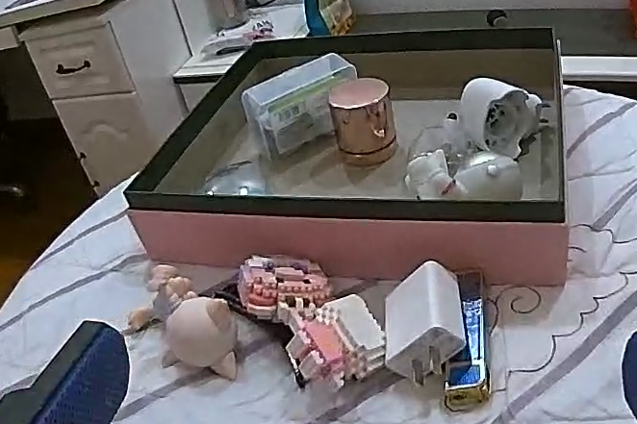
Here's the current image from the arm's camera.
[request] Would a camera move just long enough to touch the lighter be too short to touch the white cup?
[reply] yes
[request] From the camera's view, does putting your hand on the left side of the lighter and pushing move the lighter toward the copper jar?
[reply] no
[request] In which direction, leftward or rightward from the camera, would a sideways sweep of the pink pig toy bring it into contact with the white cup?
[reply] rightward
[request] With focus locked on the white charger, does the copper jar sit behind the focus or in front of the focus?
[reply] behind the focus
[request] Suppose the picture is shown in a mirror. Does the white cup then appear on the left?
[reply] yes
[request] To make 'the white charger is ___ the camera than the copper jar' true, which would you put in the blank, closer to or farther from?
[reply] closer to
